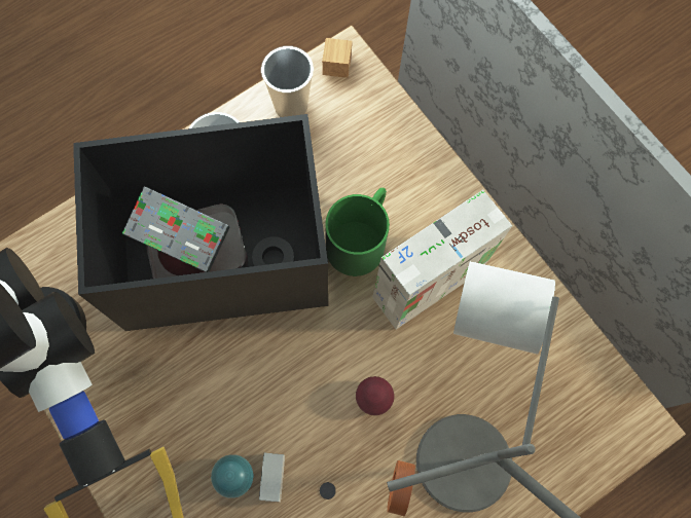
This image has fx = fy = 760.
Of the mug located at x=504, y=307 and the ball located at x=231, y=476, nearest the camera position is the mug.
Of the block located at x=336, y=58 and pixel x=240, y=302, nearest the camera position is pixel x=240, y=302.
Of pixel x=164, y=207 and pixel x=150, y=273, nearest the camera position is pixel x=164, y=207.
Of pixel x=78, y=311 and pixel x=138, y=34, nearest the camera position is pixel x=78, y=311.
